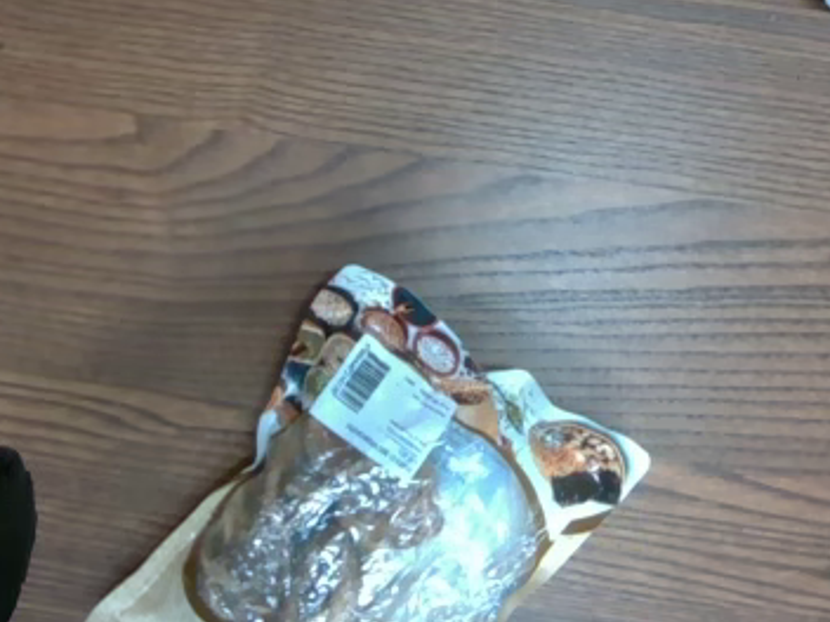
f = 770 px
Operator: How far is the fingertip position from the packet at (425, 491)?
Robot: 224 mm
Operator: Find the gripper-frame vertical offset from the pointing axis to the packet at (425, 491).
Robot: 159 mm down
